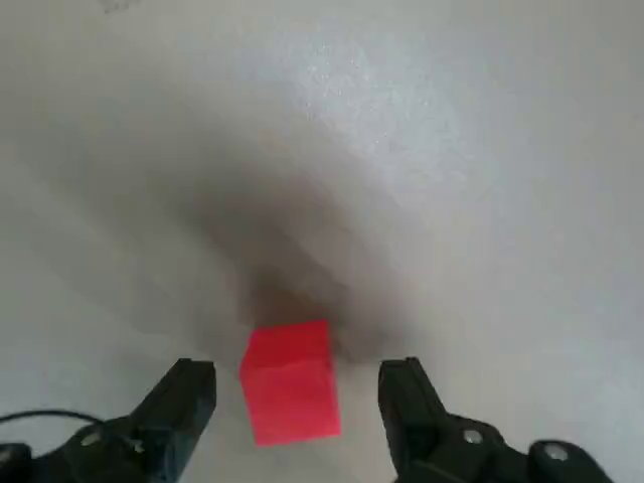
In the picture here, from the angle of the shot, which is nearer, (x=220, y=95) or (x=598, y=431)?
(x=220, y=95)

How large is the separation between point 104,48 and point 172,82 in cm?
2.7

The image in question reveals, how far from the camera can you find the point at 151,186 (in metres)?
0.158

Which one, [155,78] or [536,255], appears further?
[536,255]

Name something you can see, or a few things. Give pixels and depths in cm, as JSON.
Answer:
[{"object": "red magnetic block", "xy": [290, 380], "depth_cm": 14.5}]

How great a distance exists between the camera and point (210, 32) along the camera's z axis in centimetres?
14.5

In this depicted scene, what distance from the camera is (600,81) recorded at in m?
0.153

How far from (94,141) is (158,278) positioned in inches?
2.39

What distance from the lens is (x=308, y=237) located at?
0.166 meters

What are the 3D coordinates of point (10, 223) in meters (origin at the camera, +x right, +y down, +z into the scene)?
(-0.131, -0.009, 0.161)

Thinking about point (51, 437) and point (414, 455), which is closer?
point (414, 455)

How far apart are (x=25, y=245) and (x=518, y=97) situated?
0.696 feet

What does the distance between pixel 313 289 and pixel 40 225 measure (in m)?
0.117

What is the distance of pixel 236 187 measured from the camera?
0.524 feet

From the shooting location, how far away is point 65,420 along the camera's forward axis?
185 mm

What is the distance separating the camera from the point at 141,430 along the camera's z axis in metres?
0.096

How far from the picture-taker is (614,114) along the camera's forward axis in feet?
0.515

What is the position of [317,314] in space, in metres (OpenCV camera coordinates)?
(-0.003, 0.031, 0.175)
